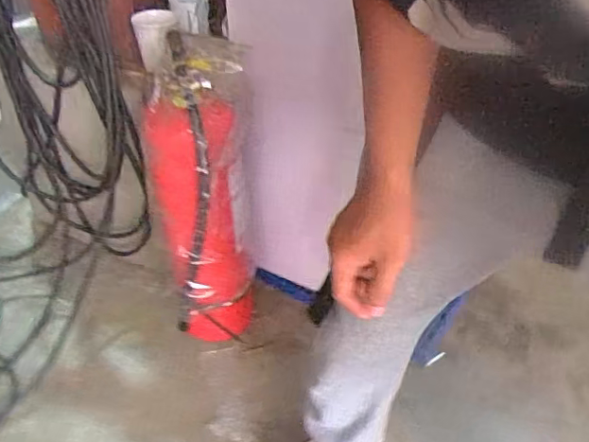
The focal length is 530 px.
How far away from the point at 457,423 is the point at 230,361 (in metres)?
0.483

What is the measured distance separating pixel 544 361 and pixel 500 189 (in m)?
0.883

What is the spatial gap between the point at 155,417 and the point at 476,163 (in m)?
0.882

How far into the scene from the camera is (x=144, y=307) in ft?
4.190

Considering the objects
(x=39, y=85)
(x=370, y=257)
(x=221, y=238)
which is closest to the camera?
(x=370, y=257)

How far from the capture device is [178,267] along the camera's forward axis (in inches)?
39.44

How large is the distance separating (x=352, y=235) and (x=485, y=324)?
2.894 ft

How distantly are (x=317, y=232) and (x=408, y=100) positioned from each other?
28.12 inches

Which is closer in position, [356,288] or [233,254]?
[356,288]

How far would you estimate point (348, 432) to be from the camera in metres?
0.784

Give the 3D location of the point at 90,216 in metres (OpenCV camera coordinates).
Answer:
(-0.487, -0.011, 1.314)

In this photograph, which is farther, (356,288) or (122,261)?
(122,261)

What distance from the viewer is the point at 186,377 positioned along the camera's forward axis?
1.186m

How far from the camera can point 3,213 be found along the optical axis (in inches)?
56.64

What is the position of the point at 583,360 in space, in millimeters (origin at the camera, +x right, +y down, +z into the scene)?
(672, 323, 1190)

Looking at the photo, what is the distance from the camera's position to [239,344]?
115.9 cm

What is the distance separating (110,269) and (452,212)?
0.947 m

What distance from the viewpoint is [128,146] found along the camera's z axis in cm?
106.5

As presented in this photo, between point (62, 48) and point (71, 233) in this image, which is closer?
point (62, 48)

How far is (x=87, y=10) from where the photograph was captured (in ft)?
3.176

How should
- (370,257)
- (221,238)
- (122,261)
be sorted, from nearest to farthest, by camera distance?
(370,257)
(221,238)
(122,261)

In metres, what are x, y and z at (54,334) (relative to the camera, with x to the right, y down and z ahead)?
(-0.507, 0.241, 1.163)

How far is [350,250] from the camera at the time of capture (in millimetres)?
473
